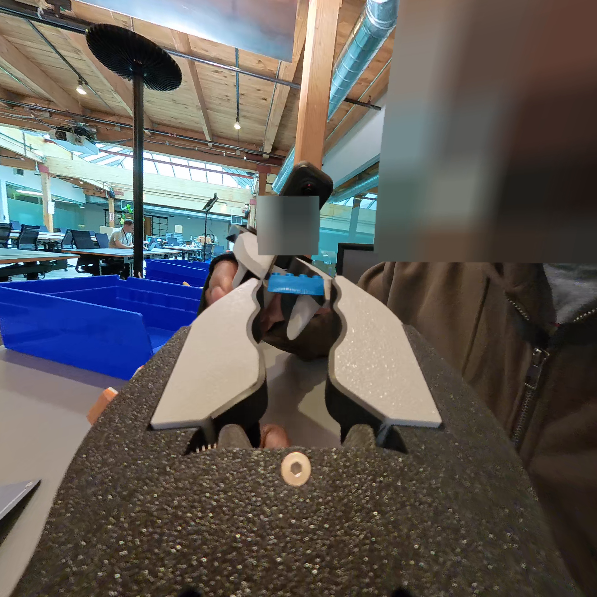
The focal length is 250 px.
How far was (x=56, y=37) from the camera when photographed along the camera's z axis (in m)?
3.236

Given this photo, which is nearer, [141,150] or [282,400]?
[282,400]

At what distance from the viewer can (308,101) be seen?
168.0 cm

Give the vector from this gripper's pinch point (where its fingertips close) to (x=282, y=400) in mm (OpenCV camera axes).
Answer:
(-21, 146, 194)

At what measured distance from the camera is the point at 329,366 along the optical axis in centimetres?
7.7

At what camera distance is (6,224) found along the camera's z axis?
4.113m

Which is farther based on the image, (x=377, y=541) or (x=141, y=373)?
(x=141, y=373)

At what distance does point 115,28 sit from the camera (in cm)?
109.7

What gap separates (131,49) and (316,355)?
1.687 meters

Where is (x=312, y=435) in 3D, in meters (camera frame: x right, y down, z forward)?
(0.016, 0.152, 0.279)

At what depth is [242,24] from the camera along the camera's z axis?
1696 millimetres

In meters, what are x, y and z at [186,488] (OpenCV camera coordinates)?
(-0.021, 0.036, 0.047)

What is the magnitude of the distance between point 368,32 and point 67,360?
2.601 metres

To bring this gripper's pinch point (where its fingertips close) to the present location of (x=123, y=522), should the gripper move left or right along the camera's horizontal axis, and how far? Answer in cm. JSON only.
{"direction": "left", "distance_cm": 3.0}

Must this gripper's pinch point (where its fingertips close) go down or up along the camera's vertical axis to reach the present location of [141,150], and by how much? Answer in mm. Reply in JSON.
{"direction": "up", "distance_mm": 798}

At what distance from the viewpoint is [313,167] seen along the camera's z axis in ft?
0.788

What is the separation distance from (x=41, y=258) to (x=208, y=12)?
2256mm

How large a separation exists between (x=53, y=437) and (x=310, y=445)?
9.73 inches

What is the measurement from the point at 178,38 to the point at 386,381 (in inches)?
163.32

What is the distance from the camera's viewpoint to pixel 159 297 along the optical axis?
21.09 inches

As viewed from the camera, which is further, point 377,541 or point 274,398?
point 274,398

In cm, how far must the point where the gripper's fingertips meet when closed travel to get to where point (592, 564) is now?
26.3

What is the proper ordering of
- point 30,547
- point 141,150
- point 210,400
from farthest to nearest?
point 141,150 > point 30,547 > point 210,400

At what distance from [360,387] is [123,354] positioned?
0.361m

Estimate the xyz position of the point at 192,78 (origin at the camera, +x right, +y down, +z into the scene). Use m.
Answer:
(-1.444, -2.979, 3.397)

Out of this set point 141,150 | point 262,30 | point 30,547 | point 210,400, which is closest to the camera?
point 210,400

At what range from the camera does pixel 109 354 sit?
0.336 m
